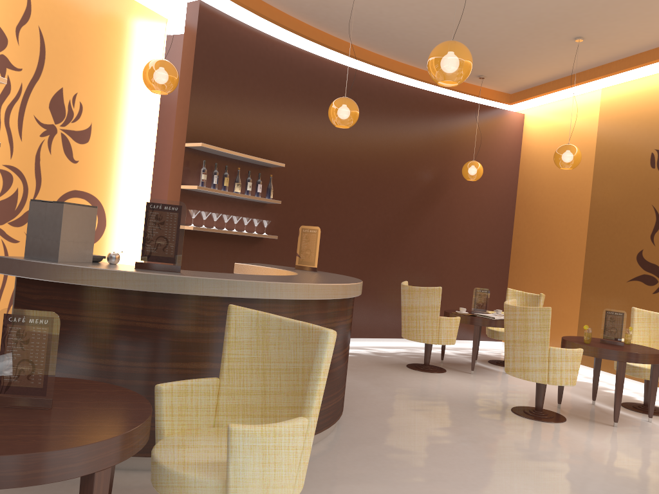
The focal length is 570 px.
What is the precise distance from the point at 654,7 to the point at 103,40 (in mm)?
5538

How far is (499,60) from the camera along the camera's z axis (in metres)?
7.47

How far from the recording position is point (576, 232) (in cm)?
799

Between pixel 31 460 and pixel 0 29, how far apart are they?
4.62m

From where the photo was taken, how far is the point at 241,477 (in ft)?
6.60

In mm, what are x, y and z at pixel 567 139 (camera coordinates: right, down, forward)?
(3463, -1570, 8312)

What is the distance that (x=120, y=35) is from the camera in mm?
6072

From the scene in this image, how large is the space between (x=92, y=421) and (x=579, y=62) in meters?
7.30

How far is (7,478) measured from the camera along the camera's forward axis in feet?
5.13

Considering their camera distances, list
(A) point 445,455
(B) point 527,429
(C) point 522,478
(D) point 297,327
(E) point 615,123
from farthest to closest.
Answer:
(E) point 615,123
(B) point 527,429
(A) point 445,455
(C) point 522,478
(D) point 297,327

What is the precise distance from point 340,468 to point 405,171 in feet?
18.2

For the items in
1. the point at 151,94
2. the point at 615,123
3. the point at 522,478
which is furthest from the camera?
the point at 615,123

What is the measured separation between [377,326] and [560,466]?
4.43 metres

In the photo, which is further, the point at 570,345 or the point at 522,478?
the point at 570,345

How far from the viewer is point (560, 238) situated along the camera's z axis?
27.1 feet

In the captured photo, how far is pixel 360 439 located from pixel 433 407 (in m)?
1.28

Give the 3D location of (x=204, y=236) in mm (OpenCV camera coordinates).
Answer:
(-1382, -118, 6334)

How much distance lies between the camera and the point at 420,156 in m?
8.45

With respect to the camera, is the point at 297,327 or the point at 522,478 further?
the point at 522,478

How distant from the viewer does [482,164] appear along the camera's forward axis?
8939 mm

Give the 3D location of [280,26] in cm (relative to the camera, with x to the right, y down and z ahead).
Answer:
(-57, -258, 669)

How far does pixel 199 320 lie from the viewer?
126 inches

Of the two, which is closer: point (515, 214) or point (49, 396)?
point (49, 396)
